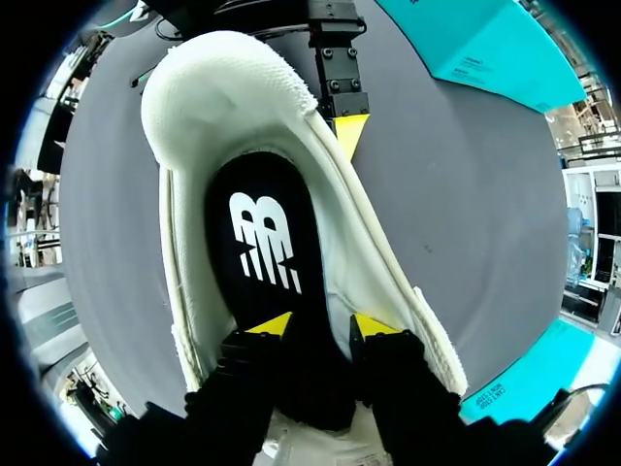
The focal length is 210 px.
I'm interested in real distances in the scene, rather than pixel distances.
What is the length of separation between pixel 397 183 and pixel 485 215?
3.98 inches

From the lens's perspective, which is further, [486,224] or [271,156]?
[486,224]

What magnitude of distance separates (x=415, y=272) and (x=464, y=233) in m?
0.06

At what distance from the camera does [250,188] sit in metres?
0.11

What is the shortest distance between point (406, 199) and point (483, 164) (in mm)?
104

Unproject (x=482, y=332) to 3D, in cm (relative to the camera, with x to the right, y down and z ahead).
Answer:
(18.0, 10.6, 16.1)

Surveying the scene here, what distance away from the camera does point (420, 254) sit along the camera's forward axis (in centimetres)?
14.9

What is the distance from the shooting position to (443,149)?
0.14 metres

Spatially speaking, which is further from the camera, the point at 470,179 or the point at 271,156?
the point at 470,179

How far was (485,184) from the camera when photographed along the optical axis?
0.482 feet

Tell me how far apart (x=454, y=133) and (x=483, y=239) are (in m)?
0.10

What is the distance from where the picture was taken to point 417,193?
0.475 feet

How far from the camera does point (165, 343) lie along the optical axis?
147mm

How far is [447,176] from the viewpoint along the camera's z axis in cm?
14.5

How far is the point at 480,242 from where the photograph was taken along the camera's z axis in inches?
5.95

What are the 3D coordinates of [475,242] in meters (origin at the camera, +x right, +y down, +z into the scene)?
(0.140, 0.003, 0.151)

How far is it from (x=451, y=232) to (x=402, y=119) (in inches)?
4.06

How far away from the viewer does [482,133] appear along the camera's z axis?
14.2cm

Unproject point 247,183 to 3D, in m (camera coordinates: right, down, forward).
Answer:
(-0.043, -0.032, 0.107)

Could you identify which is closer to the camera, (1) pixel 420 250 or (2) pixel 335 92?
(2) pixel 335 92
